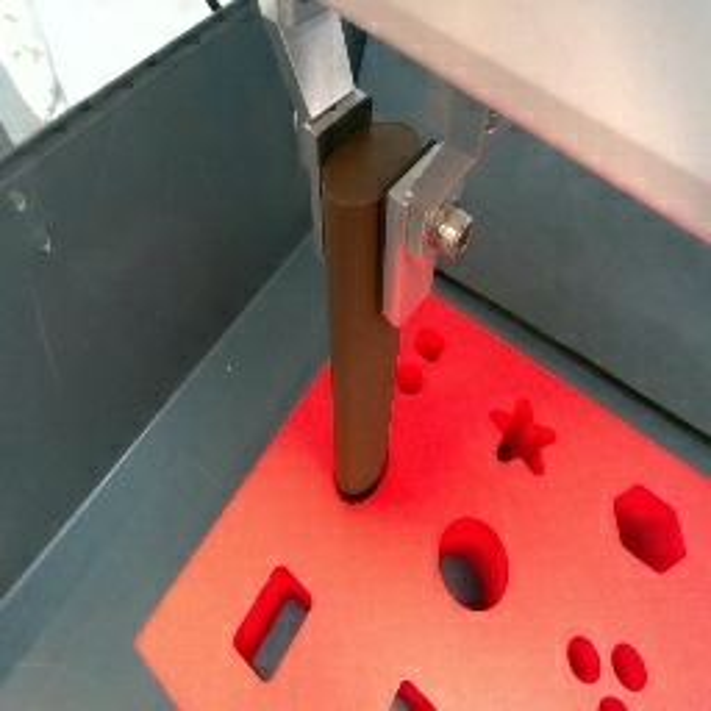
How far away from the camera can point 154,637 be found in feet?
0.670

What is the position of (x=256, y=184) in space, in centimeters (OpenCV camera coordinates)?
(-7.2, -10.1, 34.1)

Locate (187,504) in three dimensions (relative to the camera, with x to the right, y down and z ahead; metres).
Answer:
(-0.106, 0.074, 0.286)

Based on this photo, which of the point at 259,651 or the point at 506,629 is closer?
the point at 506,629

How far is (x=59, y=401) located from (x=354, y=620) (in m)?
0.201

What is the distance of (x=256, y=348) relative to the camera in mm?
344

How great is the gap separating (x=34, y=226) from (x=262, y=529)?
17.3 centimetres

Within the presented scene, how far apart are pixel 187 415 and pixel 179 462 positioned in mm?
29

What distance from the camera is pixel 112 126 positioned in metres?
0.250

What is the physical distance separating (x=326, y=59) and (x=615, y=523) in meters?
0.224

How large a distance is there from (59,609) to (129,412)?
9.7cm

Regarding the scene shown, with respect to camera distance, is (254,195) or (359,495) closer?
(359,495)

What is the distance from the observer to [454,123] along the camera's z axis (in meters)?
0.107

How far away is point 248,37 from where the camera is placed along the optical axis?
0.989 ft

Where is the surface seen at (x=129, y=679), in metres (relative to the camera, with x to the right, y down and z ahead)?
(-0.122, 0.136, 0.240)

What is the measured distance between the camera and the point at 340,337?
14.8 cm

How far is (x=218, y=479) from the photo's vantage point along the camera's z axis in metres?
0.294

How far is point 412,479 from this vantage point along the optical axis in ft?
0.788

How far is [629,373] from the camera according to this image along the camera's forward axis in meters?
0.315

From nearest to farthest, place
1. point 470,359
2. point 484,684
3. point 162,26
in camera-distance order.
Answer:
point 484,684, point 470,359, point 162,26

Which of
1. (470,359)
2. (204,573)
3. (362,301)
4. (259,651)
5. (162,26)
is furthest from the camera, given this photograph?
(162,26)

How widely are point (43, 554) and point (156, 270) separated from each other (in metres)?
0.153

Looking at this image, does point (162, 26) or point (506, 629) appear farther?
point (162, 26)
